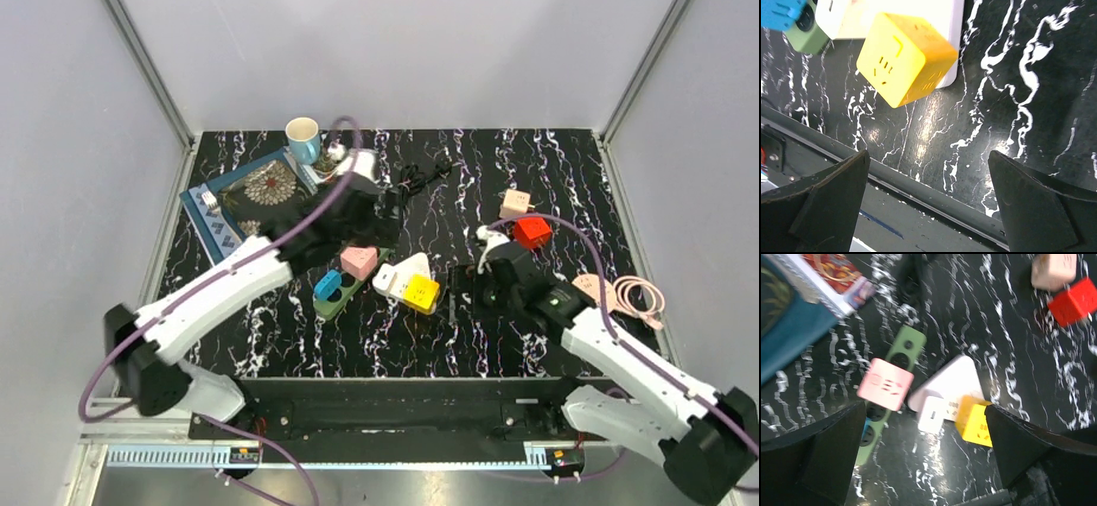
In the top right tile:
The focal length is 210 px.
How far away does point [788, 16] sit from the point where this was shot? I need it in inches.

10.5

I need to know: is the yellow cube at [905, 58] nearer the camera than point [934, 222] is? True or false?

True.

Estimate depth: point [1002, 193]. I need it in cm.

12.2

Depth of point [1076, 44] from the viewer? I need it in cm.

19.1

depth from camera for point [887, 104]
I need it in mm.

288

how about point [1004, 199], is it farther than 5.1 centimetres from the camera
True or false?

True.

